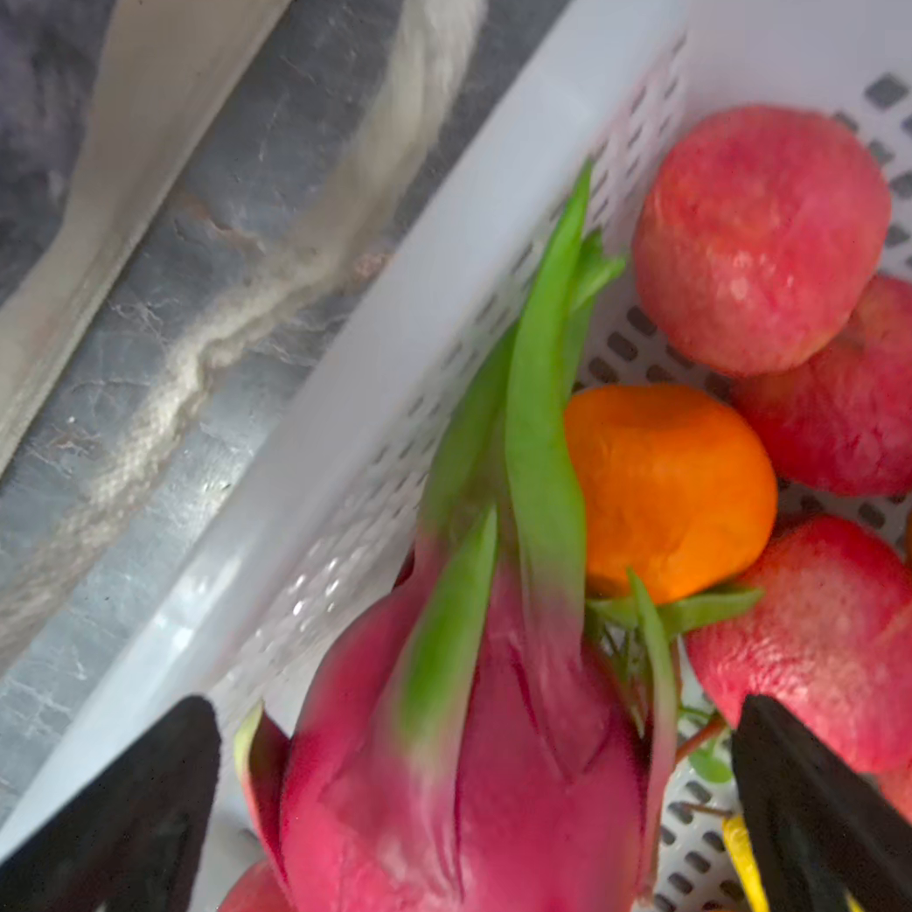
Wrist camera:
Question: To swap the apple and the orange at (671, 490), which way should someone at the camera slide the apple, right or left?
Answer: left

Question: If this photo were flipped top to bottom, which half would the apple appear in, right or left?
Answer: right

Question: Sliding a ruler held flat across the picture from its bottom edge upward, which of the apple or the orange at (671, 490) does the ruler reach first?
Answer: the apple

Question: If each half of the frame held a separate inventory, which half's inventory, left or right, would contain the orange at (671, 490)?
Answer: right

